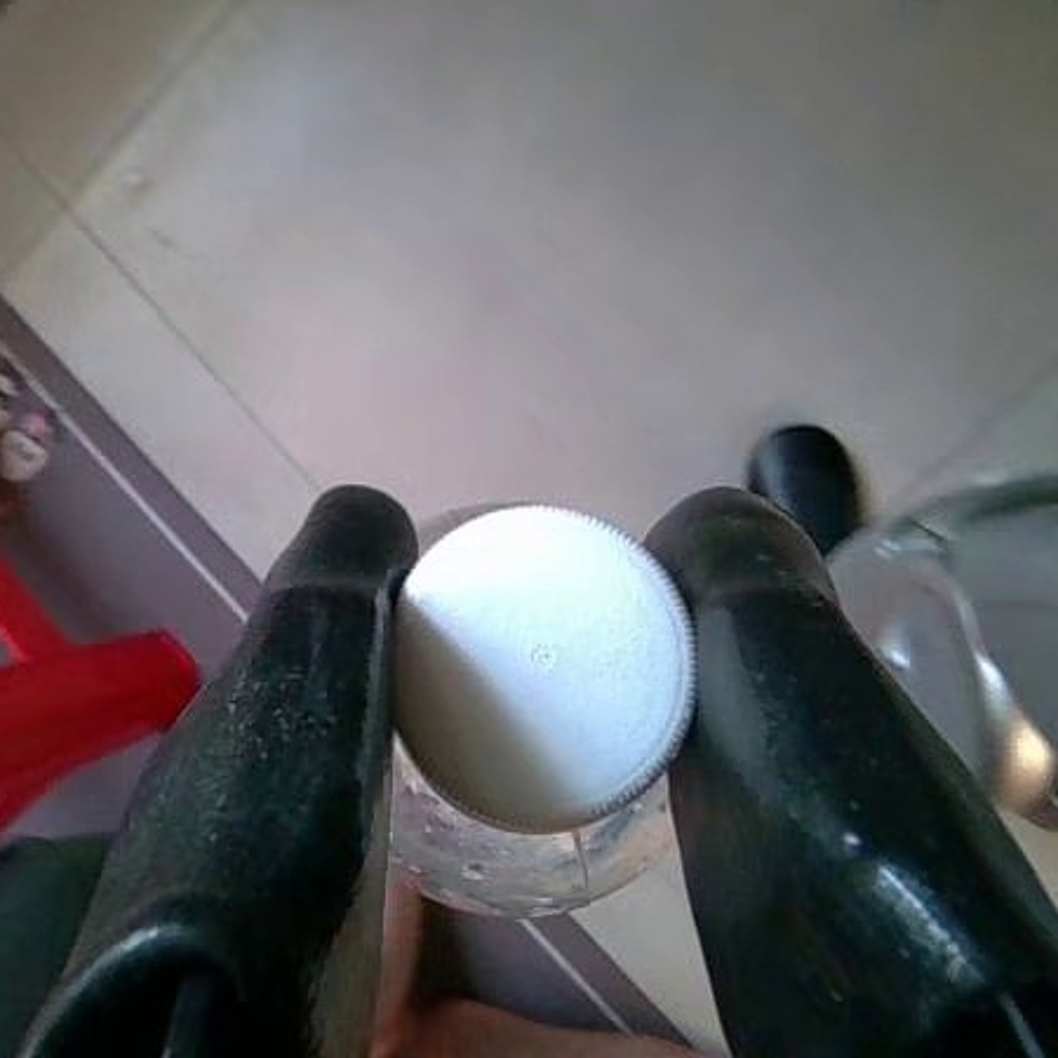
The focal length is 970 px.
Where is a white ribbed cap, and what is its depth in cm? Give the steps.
Position in the image: (544, 635)
Edges: (544, 509), (544, 831)
Size in the image = 831 − 509 = 322 px
True size ≈ 2.6 cm
Distance = focal length × true size ÷ size in the image = 970 × 2.6 ÷ 322 = 7.8 cm
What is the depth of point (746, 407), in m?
0.61
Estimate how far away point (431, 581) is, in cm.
8.1
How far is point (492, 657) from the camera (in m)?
0.08
